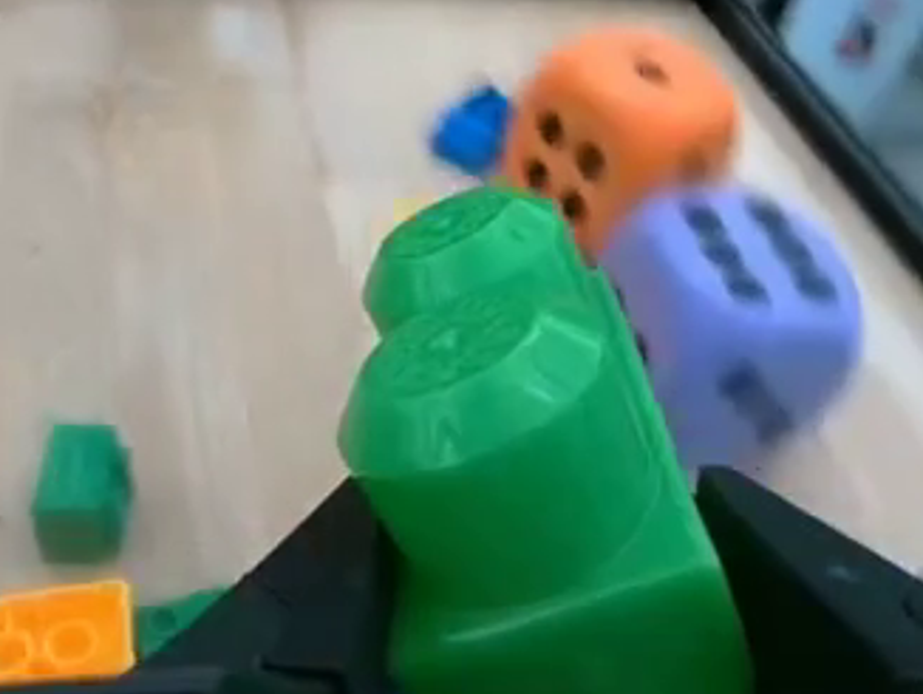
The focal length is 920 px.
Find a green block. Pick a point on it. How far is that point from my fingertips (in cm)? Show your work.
Where the fingertips would meet: pixel (554, 507), depth ≈ 10.9 cm
Green block: pixel (86, 488), depth ≈ 26.7 cm
Ahead = object depth - fingertip depth = 26.7 - 10.9 = 15.8 cm
Right of the fingertips ≈ -12.2 cm
Down from the fingertips ≈ 2.2 cm
Distance = √(ahead² + right² + down²) = √(15.8² + (-12.2)² + 2.2²) = 20.1 cm
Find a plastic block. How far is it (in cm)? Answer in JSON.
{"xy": [471, 128], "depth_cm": 45.1}
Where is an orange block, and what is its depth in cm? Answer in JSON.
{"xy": [43, 633], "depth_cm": 24.4}
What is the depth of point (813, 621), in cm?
7.7
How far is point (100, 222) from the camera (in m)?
0.379
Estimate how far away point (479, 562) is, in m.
0.081
